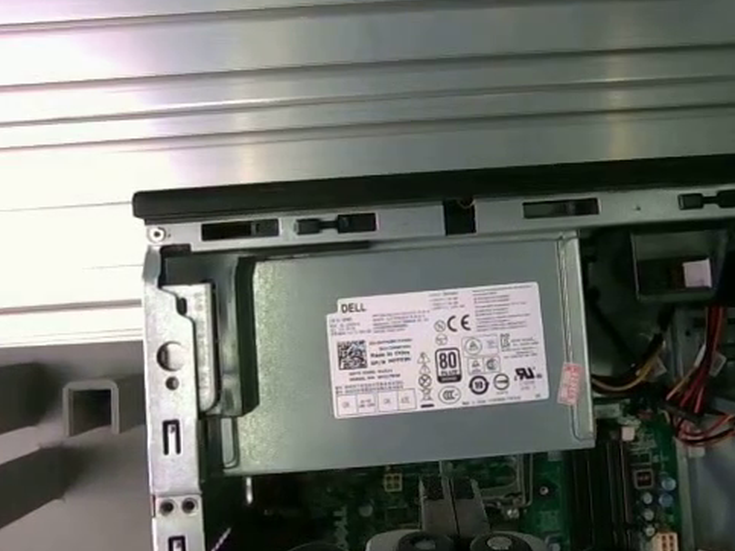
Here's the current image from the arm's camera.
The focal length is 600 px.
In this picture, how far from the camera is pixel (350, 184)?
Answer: 20.7 centimeters
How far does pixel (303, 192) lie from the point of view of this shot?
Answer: 20.8 centimeters
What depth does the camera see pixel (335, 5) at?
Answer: 38.2 centimeters
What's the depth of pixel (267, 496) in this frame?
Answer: 30.2 centimeters
